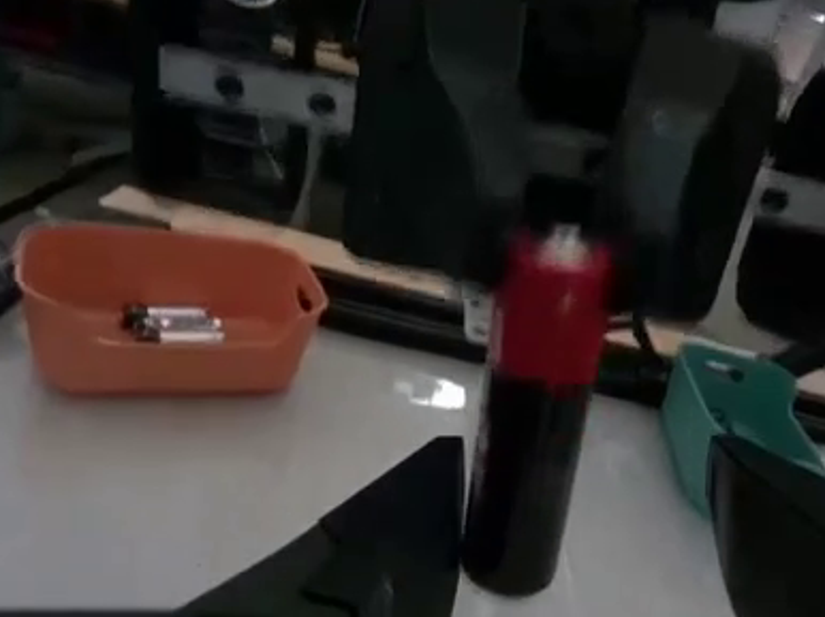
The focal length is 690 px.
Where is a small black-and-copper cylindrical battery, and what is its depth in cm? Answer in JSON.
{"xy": [548, 329], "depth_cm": 8.9}
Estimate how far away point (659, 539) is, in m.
0.412
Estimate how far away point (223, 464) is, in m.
0.356
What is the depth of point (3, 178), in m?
2.497
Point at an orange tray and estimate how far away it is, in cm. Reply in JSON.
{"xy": [97, 267], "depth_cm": 41.4}
